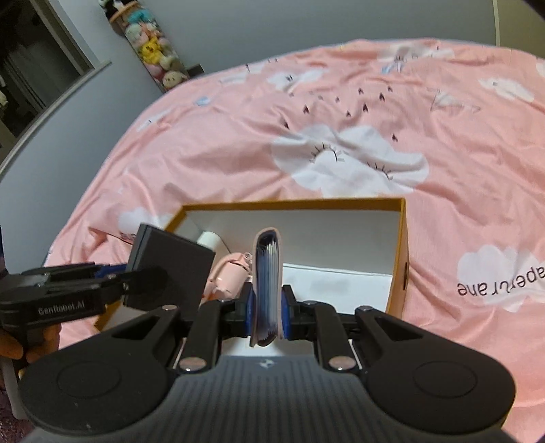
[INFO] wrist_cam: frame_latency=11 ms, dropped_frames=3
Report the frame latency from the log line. The frame latency is 11 ms.
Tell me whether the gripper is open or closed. The gripper looks closed, or nearly so.
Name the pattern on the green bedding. The bedding is pink rather than green, and it has a floral pattern.
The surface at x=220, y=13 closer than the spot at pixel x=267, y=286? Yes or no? no
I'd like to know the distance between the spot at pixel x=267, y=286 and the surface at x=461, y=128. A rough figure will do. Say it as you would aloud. four hundred seven millimetres
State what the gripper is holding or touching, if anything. Nothing clearly visible
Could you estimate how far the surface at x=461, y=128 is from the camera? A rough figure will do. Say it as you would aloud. three hundred two millimetres
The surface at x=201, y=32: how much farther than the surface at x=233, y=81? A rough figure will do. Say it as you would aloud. six hundred sixty-five millimetres
